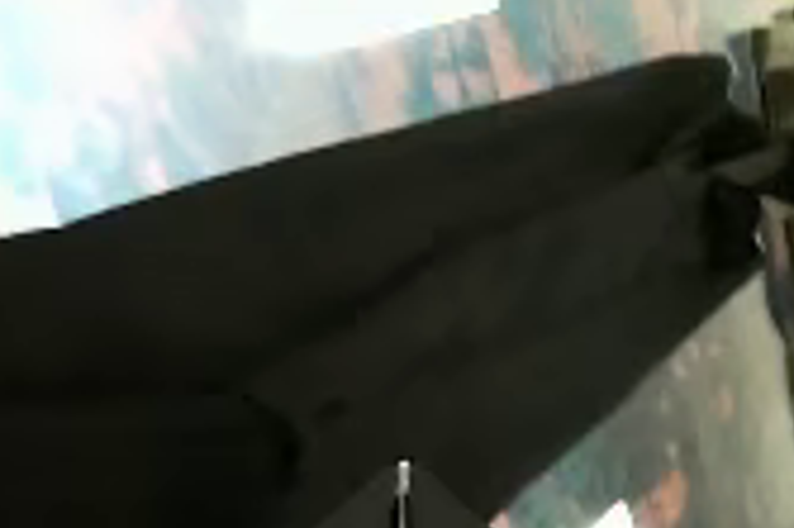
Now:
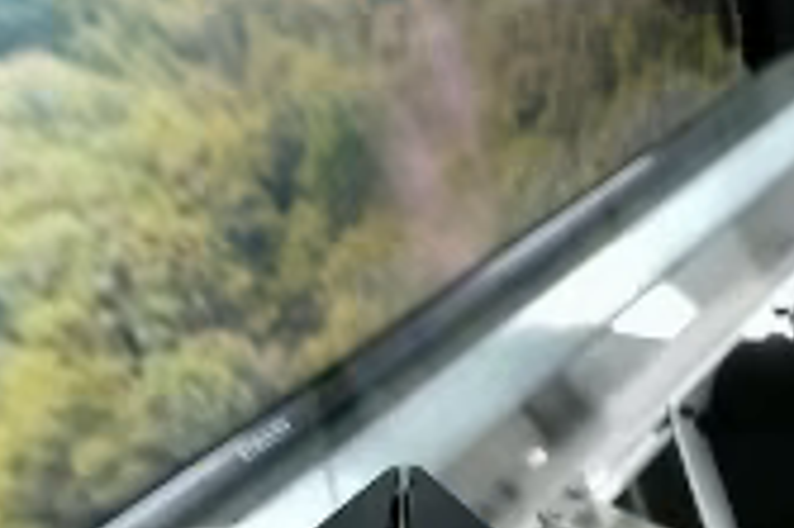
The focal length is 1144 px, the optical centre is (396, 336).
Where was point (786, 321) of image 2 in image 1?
out of view
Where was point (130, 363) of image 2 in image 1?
out of view
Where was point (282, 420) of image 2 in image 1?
out of view
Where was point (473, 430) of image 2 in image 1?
out of view
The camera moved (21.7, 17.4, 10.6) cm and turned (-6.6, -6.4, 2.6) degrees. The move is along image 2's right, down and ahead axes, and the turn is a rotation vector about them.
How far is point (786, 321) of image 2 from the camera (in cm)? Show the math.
In image 1: out of view, so can't triangulate
Estimated depth ≈ 74.2 cm
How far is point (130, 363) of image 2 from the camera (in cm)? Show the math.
In image 1: out of view, so can't triangulate
Estimated depth ≈ 43.0 cm
